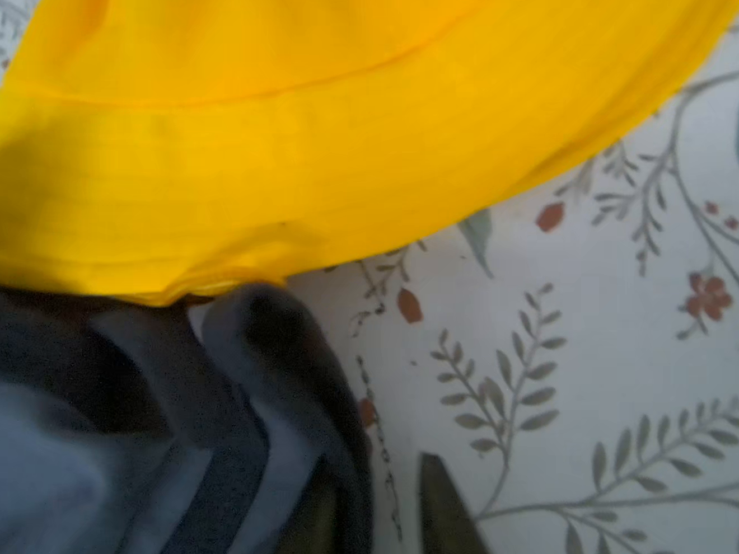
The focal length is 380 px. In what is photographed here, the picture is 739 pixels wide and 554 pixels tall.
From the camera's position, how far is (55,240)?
0.108m

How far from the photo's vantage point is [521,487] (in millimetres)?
103

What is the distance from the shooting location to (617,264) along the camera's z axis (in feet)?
0.365

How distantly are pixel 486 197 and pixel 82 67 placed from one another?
0.128 meters

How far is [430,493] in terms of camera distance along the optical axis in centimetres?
8.1

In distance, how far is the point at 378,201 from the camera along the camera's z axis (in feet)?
0.357

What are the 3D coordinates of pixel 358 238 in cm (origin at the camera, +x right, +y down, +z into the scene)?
(-0.3, -1.1, 10.8)

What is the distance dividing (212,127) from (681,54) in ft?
0.485

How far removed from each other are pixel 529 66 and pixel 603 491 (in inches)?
4.48

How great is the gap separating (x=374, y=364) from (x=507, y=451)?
43 millimetres

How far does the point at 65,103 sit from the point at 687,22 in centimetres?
19.3

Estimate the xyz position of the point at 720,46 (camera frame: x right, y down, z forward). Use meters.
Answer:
(0.118, -0.073, 0.121)

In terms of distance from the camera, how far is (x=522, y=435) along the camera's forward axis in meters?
0.105

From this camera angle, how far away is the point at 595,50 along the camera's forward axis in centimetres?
10.9

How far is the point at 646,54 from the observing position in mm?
111

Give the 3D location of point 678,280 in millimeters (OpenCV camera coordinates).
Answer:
(92, 1, 109)

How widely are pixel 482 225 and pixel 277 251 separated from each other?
63 mm

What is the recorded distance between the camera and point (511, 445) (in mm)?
105
